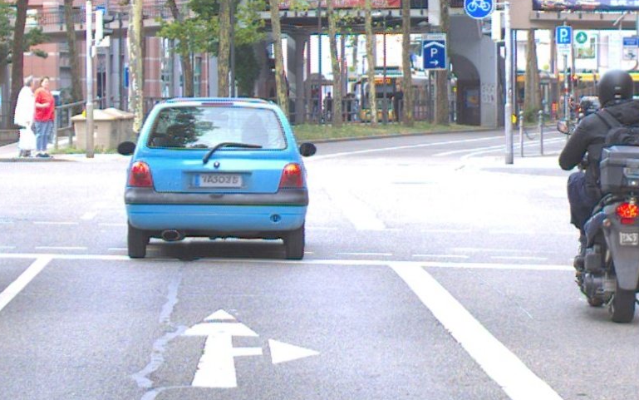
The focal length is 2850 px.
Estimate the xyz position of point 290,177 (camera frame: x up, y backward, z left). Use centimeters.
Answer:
(19, -2379, 24)

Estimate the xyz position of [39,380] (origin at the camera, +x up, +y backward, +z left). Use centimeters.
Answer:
(-92, -1466, 144)

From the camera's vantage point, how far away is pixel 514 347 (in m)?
16.9

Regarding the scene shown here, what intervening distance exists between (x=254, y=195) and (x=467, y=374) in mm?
8746

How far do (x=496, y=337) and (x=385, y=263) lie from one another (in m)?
7.02

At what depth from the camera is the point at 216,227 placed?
23755mm

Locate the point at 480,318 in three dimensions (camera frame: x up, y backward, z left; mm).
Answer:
(-778, -18969, -1072)

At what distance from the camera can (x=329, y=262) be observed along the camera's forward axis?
79.9 feet

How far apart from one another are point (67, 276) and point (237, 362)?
686cm

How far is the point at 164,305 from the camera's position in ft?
64.4

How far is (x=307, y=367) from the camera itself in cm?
1552

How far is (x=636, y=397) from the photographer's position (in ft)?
47.0

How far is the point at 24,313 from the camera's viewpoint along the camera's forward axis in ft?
62.0

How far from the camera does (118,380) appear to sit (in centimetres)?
1490

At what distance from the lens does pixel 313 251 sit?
2583 centimetres
